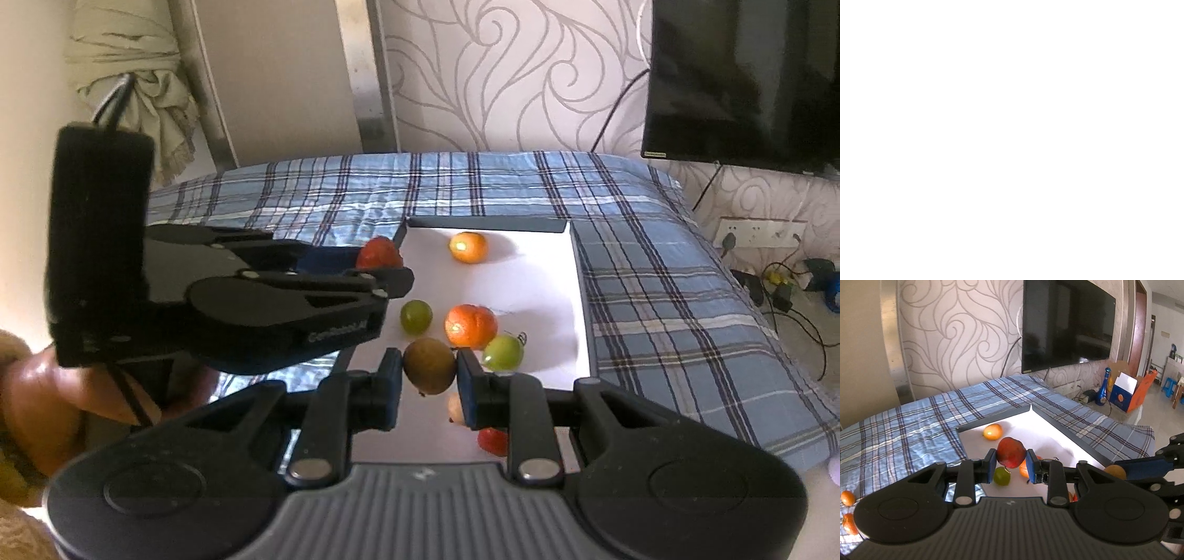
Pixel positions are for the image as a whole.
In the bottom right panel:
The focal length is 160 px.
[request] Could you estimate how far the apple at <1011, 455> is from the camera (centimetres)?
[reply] That's 14.1 centimetres.
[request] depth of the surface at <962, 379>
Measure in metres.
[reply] It's about 0.623 metres away.
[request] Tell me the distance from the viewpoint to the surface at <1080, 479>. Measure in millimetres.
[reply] Close to 77 millimetres.
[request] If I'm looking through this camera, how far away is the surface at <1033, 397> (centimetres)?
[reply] Its depth is about 46.5 centimetres.
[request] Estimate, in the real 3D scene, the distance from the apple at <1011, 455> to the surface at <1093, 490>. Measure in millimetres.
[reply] The distance is about 88 millimetres.
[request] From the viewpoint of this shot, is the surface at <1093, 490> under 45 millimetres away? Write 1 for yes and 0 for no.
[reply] 0
